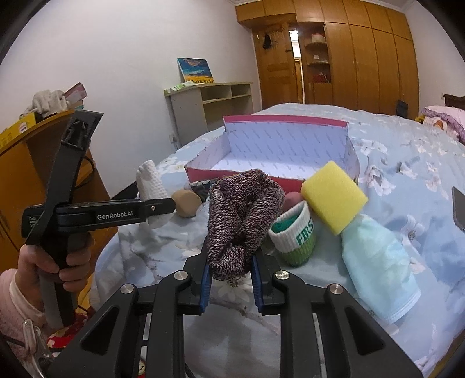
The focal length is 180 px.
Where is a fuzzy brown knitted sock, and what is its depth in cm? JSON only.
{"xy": [241, 221], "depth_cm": 10.9}
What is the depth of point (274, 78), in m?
2.813
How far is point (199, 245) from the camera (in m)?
0.208
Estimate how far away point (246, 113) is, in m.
2.264
